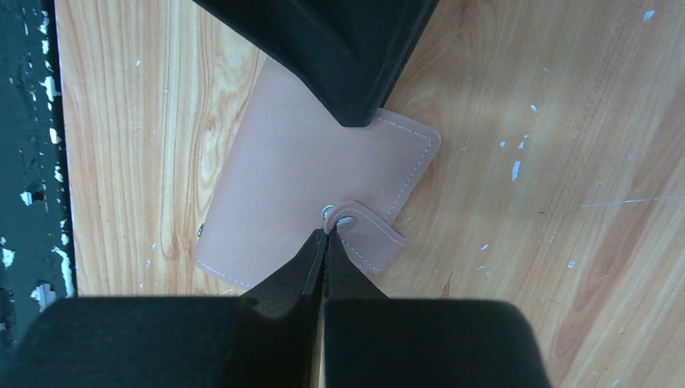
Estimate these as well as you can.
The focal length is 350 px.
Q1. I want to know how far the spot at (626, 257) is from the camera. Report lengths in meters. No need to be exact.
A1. Approximately 0.16 meters.

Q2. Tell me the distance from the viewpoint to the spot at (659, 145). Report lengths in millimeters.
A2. Approximately 139 millimeters.

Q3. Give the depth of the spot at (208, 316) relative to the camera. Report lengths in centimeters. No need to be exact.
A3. Approximately 3 centimeters.

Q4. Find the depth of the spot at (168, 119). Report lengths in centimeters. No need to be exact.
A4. Approximately 16 centimeters.

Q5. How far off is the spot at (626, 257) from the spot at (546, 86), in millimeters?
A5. Approximately 88 millimeters.

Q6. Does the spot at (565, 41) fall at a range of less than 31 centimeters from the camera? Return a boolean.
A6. True

